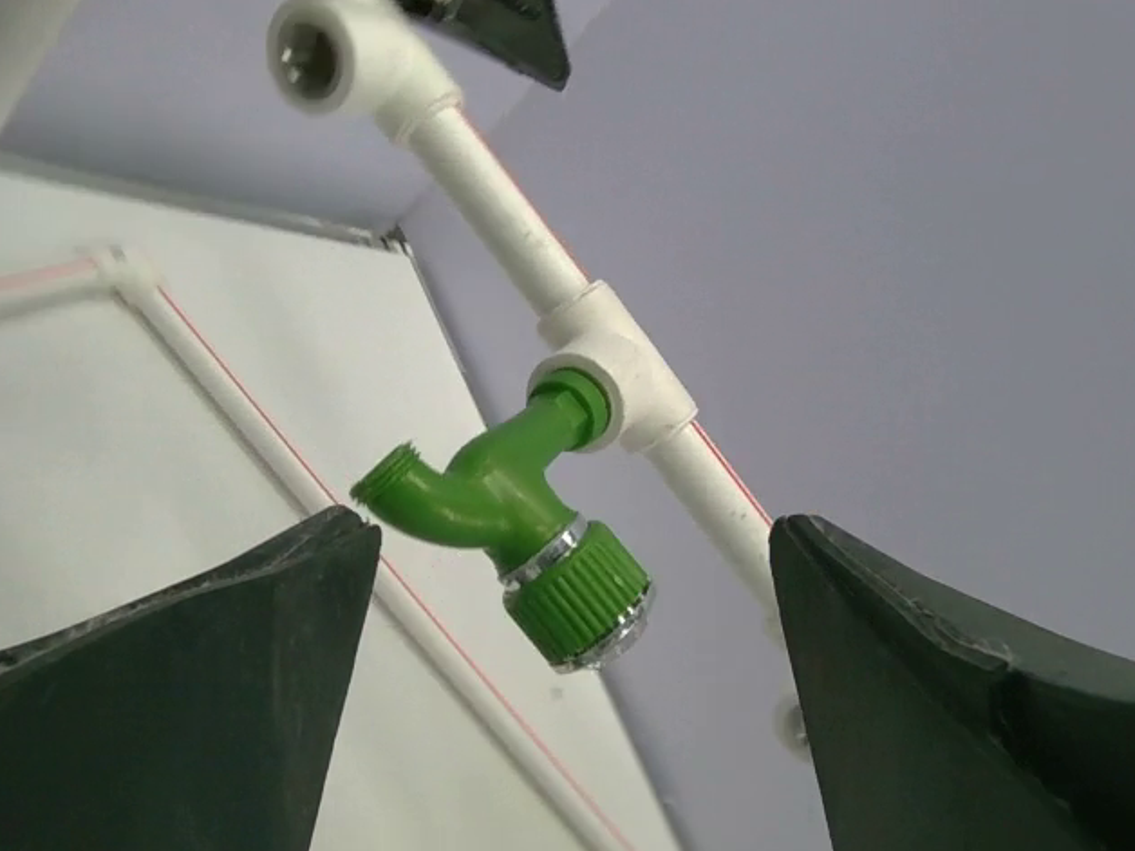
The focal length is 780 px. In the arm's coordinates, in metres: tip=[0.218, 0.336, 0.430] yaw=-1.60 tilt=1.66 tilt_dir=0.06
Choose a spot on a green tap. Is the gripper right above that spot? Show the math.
Green tap: at (481, 504)
Spot straight below the gripper: left of the picture
Error right in the picture ≈ 0.013 m
Error up in the picture ≈ 0.036 m
Picture right, in the arm's axes = (cos(yaw), sin(yaw)) = (cos(-1.60), sin(-1.60)) = (-0.029, -1.000)
Picture up, in the arm's axes = (-sin(yaw), cos(yaw)) = (1.000, -0.029)
Move = error right · picture right + error up · picture up = 0.013 · (-0.029, -1.000) + 0.036 · (1.000, -0.029) = (0.036, -0.014) m
Target = tip + move = (0.218, 0.336) + (0.036, -0.014) = (0.254, 0.322) m
Length of the move = √(0.036² + (-0.014)²) = 0.039 m
Lined up (within 0.02 m)? 0.039 ≥ 0.02, so no
